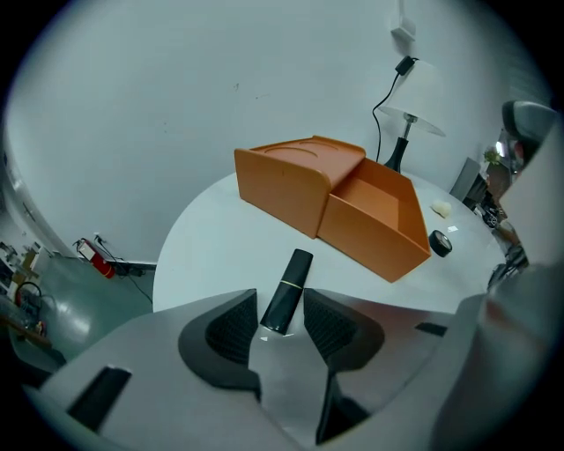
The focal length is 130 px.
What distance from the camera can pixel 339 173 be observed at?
6.11 inches

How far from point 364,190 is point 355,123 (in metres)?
0.305

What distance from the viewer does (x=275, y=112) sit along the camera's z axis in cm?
32.8

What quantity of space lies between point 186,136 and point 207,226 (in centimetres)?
37.9

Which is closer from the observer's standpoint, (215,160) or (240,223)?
(240,223)

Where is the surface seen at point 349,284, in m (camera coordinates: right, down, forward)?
(0.076, 0.066, 0.131)

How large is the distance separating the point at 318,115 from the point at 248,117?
0.216 meters

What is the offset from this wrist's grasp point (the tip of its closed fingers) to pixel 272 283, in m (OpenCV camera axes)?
(-0.016, 0.008, 0.024)

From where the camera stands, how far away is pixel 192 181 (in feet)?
1.451

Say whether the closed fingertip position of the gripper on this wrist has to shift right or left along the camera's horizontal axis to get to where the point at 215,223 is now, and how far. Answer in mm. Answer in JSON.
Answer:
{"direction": "left", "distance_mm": 106}

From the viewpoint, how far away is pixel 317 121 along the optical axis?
1.162 feet

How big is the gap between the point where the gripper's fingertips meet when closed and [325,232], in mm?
80

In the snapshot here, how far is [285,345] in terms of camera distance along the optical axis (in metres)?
0.092

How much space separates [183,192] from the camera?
1.524 ft

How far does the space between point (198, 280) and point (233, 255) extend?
0.163 feet

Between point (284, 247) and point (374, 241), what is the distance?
0.338 ft

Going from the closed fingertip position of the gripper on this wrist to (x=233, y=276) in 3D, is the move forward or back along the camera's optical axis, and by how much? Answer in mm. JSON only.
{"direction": "forward", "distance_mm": 27}

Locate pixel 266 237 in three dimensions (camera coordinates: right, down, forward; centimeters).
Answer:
(-1.8, 1.6, 17.4)

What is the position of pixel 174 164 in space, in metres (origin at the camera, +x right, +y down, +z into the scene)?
(-0.381, -0.221, 0.382)

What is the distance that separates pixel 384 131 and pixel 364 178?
329mm

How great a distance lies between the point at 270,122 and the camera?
349 mm

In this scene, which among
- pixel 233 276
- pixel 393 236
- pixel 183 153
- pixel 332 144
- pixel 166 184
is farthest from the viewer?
pixel 166 184

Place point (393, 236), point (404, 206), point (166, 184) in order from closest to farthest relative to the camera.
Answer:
point (393, 236)
point (404, 206)
point (166, 184)

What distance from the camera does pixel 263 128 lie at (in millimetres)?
357

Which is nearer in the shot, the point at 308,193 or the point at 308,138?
the point at 308,193

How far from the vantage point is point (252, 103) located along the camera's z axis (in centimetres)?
30.2

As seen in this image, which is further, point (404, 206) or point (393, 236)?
point (404, 206)
